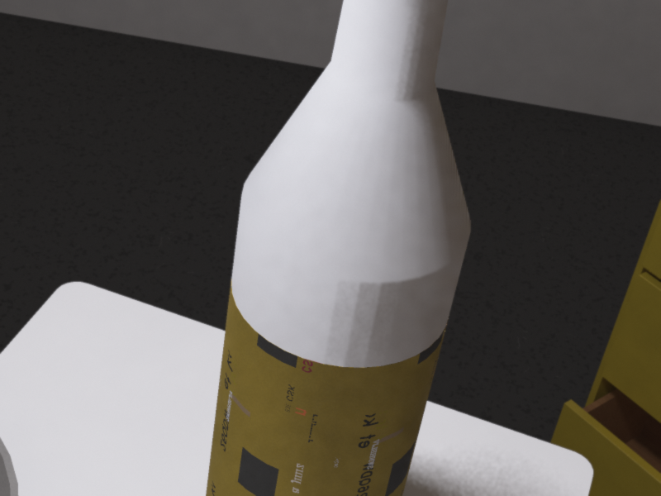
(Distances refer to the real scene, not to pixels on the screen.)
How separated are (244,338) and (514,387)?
63.07 inches

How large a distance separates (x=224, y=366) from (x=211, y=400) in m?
0.15

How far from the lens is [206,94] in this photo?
2.54 m

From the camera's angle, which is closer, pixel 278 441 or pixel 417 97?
pixel 417 97

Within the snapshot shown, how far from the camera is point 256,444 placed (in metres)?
0.44

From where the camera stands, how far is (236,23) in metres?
2.65

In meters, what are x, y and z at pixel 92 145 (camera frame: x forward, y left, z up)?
(2.346, 0.440, 0.190)

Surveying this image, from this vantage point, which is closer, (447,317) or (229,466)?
(447,317)

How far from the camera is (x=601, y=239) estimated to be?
7.660 feet

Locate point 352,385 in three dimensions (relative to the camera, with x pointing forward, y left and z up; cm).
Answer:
(41.5, -0.7, -4.5)

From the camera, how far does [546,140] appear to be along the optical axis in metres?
2.58

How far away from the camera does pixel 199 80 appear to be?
258.0 centimetres

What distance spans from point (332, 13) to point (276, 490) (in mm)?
2237

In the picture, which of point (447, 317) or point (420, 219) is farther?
point (447, 317)

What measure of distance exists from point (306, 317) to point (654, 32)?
7.590 ft

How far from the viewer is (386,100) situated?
1.227 ft

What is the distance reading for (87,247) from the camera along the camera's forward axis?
6.918ft

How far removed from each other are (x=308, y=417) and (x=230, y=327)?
4.1 cm

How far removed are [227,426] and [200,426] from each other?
0.14 metres

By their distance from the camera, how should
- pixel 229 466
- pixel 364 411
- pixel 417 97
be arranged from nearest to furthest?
pixel 417 97
pixel 364 411
pixel 229 466

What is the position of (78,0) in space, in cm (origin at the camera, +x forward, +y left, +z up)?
(265.2, 52.5, 51.6)

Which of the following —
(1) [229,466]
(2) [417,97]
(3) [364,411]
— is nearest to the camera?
(2) [417,97]

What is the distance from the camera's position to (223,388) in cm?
45.3
